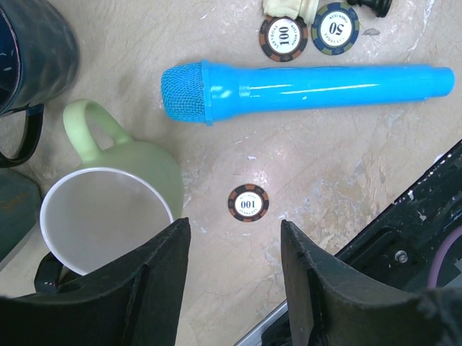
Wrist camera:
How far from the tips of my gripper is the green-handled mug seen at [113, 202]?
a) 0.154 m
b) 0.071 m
a
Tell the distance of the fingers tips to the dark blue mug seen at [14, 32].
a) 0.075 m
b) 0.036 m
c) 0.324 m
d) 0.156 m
d
